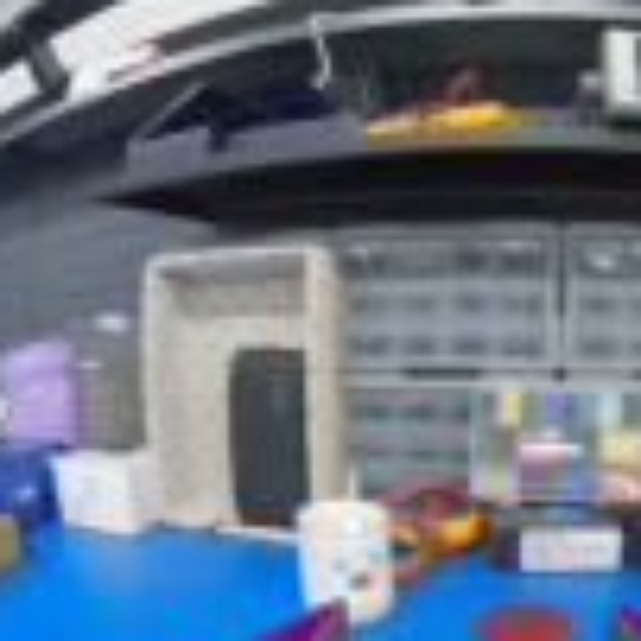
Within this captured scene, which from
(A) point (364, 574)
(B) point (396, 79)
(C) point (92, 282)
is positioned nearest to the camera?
(A) point (364, 574)

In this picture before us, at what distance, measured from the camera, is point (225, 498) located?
30.21 inches

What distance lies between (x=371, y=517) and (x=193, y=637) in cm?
20.0

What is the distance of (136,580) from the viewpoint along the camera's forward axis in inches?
20.67

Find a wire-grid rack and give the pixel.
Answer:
(587, 320)

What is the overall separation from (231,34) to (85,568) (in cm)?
85.9

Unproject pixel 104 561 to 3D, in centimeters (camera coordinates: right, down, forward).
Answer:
(-27.1, 26.3, 57.1)

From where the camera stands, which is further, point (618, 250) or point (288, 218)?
point (288, 218)

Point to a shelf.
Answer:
(523, 117)

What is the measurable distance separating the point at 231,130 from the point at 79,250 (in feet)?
1.53

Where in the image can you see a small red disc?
[523,625]

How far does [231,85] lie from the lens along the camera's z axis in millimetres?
847

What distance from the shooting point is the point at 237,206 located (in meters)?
0.91

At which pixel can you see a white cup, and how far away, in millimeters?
(345, 555), 424 millimeters

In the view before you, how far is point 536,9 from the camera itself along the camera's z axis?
1.915ft

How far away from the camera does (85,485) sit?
2.201 feet

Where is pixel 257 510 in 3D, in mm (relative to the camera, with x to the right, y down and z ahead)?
(-87, 230, 660)

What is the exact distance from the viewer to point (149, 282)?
709mm

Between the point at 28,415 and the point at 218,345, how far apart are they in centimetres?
37.9

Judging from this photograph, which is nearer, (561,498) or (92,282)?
(561,498)

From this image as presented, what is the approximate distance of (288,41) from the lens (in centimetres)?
70.7
